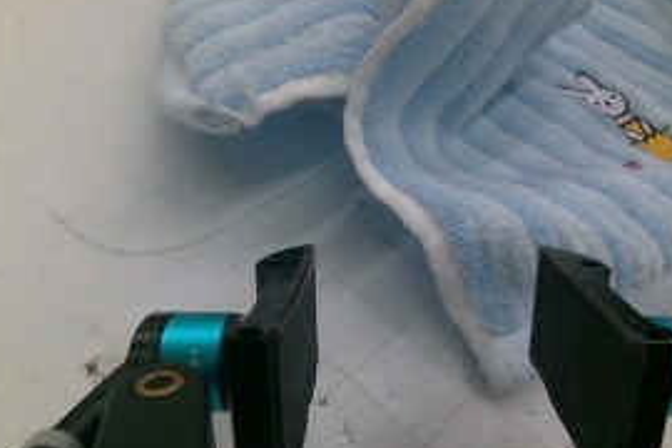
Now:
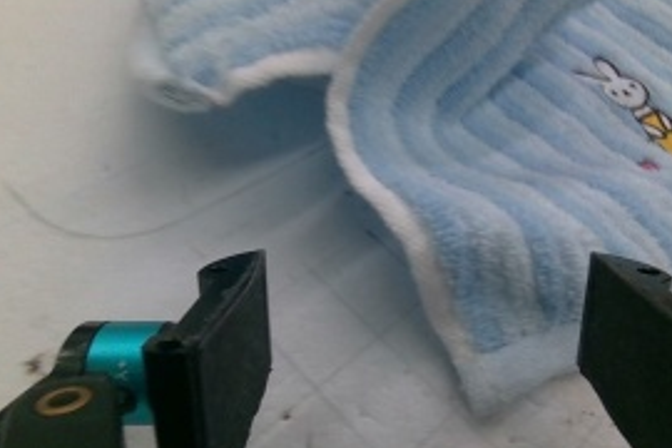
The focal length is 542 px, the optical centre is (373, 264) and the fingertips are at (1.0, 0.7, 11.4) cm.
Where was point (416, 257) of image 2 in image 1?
[433, 251]
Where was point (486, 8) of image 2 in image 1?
[479, 32]
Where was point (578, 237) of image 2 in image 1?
[575, 229]
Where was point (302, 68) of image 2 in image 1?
[319, 91]
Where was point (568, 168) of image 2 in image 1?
[561, 171]
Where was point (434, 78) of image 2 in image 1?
[435, 96]
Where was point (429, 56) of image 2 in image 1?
[430, 76]
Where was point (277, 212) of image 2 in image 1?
[299, 223]
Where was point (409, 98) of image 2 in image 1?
[414, 115]
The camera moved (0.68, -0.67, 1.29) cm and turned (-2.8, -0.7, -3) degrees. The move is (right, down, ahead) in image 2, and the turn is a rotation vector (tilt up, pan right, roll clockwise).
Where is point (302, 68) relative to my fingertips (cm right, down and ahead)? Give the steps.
Same point in image 1: (319, 91)
Lens distortion: small
Corrected for the turn = (319, 91) rotated by (2.8, 0.7, 3) degrees = (335, 59)
Disparity in x = 335 - 302 = 33 px
Pixels from centre = 335 - 373 = -38 px
Depth = (focal length * move right - pixels from centre * move ahead) / disparity = (542 * 0.68 - (-38) * 1.29) / 33 = (368.56 - (-49.02)) / 33 = 417.58 / 33 = 12.7 cm
Right of the camera = (x - centre x) * depth / focal length = (302 - 373) * 12.7 / 542 = -1.7 cm
Down from the camera = (y - centre y) * depth / focal length = (68 - 264) * 12.7 / 542 = -4.6 cm
From the fingertips = (right, down, depth) - fingertips = (-1.7, -4.6, 12.7) - (1.0, 0.7, 11.4) = (-2.7, -5.3, 1.3) cm
Between the fingers? no
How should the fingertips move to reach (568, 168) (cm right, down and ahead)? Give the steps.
Same point in image 1: (561, 171)
Lens distortion: small, but there's too little parallax to triangulate reliably
Estimated depth: about 17.3 cm
Right of the camera = (x - centre x) * depth / focal length = (568 - 373) * 17.3 / 542 = 6.2 cm
Down from the camera = (y - centre y) * depth / focal length = (168 - 264) * 17.3 / 542 = -3.1 cm
From the fingertips = (right, down, depth) - fingertips = (6.2, -3.1, 17.3) - (1.0, 0.7, 11.4) = (5.2, -3.8, 5.9) cm
Between the fingers? no
